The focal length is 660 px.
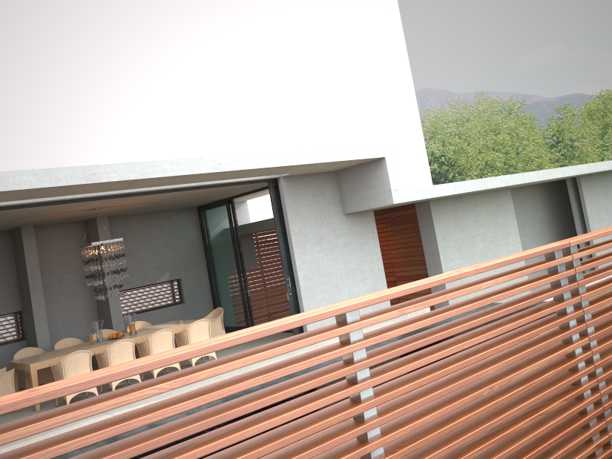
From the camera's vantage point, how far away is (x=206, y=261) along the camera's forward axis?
1706cm

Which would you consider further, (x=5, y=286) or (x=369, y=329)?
(x=5, y=286)

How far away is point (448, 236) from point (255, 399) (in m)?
13.5

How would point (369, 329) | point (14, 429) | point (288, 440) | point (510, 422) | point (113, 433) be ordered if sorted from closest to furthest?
point (14, 429) → point (113, 433) → point (288, 440) → point (510, 422) → point (369, 329)

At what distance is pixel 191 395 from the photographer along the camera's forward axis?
8.16 ft

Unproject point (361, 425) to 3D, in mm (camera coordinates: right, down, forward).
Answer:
(242, 841, 2891)

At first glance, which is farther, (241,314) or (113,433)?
(241,314)

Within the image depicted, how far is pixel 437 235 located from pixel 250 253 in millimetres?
5266

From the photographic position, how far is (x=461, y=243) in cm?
1589

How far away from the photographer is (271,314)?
61.1ft

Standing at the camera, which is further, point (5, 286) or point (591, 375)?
point (5, 286)

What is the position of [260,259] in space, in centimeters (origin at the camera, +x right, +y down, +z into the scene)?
(-126, 82, 1861)

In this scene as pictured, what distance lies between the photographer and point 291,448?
9.08 ft

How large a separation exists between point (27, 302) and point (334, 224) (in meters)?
6.57

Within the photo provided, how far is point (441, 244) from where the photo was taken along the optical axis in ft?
50.7

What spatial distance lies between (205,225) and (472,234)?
6.77 metres

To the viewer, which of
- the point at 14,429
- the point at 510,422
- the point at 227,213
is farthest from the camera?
the point at 227,213

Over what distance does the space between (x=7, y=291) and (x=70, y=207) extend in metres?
3.59

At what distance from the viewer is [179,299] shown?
16698mm

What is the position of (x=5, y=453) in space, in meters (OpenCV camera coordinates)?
(-0.94, 0.70, 2.16)

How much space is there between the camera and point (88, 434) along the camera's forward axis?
219 cm

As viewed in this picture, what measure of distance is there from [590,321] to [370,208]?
906 centimetres

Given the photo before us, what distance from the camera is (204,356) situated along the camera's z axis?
13.5 metres
